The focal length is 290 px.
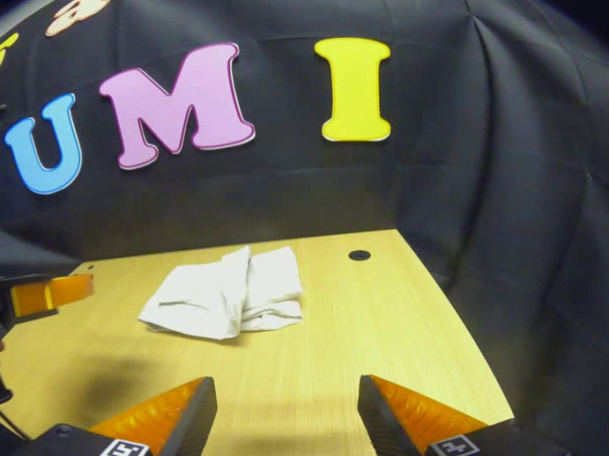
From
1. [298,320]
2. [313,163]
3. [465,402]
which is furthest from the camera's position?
[313,163]

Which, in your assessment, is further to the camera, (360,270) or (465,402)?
(360,270)

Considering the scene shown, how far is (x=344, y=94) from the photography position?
569 mm

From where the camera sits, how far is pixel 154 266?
2.386 ft

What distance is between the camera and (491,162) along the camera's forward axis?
1.991ft

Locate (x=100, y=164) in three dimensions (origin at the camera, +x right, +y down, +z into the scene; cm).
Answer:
(-53.5, -21.7, 59.3)

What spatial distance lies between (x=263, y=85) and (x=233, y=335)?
1.872 ft

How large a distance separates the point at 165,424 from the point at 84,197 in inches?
33.27

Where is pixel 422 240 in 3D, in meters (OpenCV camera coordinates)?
(0.349, 0.035, 0.780)

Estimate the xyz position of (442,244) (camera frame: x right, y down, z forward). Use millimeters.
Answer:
(411, 43, 763)

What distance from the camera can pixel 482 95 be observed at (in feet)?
1.80

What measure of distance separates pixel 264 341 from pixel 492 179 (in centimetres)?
69.9

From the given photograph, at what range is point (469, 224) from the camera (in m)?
0.70

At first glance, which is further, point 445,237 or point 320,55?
point 445,237

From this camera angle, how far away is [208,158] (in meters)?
0.63

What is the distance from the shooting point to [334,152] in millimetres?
653

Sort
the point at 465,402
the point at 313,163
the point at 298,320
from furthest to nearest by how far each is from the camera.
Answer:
the point at 313,163 → the point at 298,320 → the point at 465,402

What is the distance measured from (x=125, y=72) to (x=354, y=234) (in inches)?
30.75

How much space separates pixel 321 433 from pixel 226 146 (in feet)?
2.15

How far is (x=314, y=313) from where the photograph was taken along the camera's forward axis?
492mm

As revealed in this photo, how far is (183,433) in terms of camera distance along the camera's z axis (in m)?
0.07

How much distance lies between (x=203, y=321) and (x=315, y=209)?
0.43m
